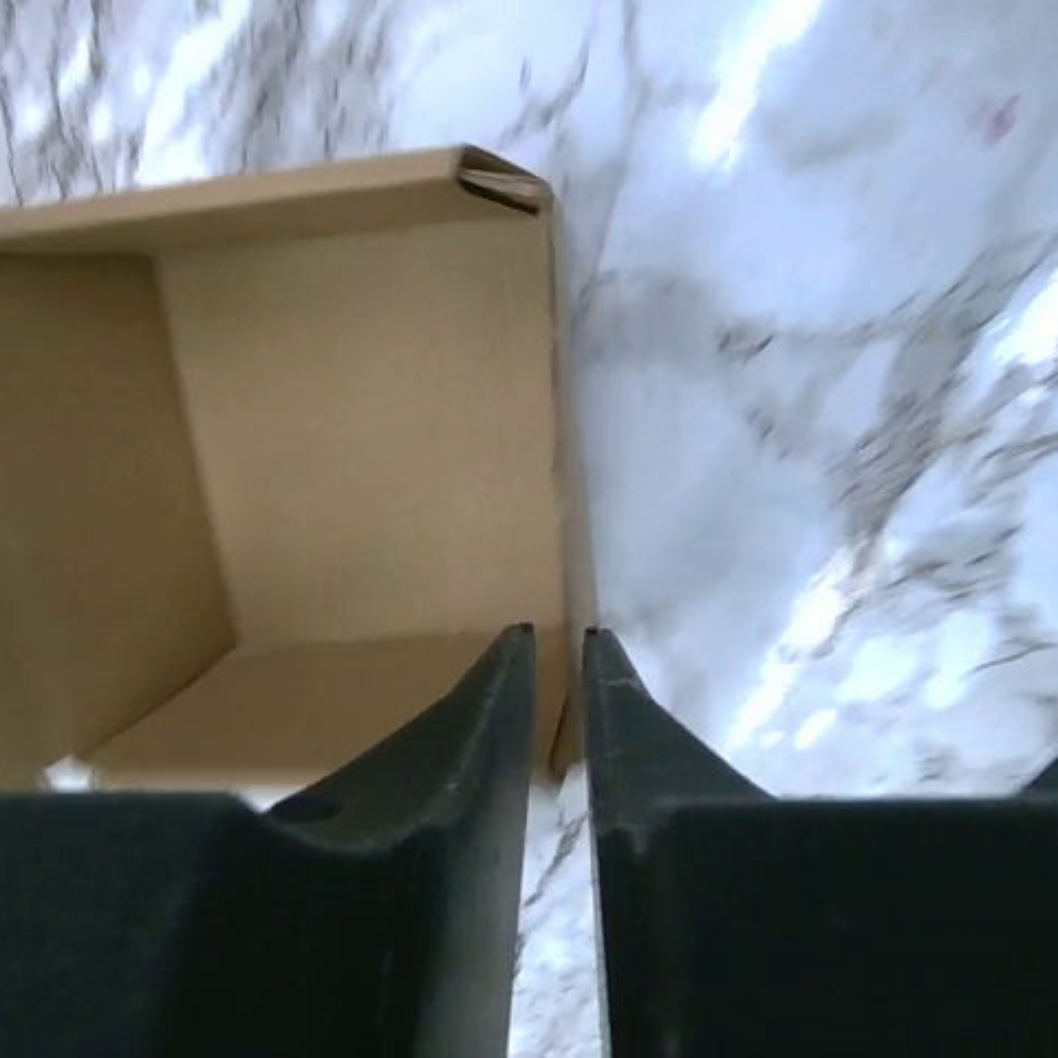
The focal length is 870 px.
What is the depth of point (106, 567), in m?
0.189
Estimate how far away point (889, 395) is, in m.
0.199
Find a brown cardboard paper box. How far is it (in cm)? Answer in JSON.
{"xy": [232, 450], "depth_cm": 21.5}
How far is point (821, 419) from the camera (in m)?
0.203
